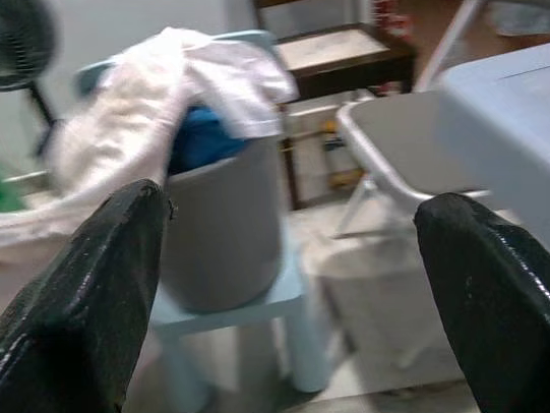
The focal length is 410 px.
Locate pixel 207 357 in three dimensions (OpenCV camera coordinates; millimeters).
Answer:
(-163, 365, 995)

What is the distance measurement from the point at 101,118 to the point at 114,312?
48.9 centimetres

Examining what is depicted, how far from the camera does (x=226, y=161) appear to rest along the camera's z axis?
49.0 cm

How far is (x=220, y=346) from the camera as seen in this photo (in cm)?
101.5

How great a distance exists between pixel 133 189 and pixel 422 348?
90.9cm

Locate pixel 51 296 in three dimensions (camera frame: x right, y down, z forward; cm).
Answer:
(-3.3, 1.3, 6.0)

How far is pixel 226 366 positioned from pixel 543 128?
0.913 m

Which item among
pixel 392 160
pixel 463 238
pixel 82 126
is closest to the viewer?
pixel 463 238

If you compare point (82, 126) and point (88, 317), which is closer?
point (88, 317)

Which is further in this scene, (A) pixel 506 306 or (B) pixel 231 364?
(B) pixel 231 364

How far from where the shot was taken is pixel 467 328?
8.1cm

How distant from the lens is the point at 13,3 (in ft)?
2.806

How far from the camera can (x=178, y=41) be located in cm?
53.3

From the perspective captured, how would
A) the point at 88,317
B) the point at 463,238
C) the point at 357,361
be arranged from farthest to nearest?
the point at 357,361 > the point at 463,238 > the point at 88,317

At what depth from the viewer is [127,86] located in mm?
511

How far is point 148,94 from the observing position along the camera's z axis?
0.498 metres

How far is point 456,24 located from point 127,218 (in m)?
1.007

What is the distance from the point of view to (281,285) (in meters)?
0.744

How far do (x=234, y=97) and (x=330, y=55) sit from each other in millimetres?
784

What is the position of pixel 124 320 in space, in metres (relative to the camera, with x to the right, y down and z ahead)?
(-0.026, 0.020, 0.072)

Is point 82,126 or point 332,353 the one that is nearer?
point 82,126

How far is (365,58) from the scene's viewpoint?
109.9 centimetres

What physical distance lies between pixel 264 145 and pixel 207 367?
659mm
